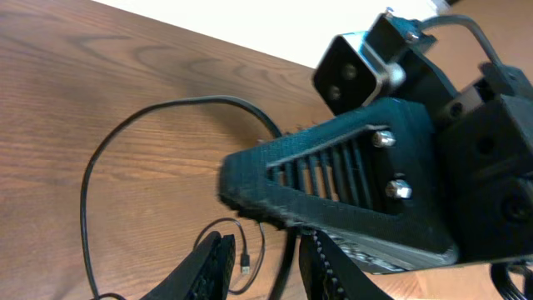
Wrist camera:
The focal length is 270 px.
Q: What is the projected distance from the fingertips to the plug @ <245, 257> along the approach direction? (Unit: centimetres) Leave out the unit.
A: 29.6
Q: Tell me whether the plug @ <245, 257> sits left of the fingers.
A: yes
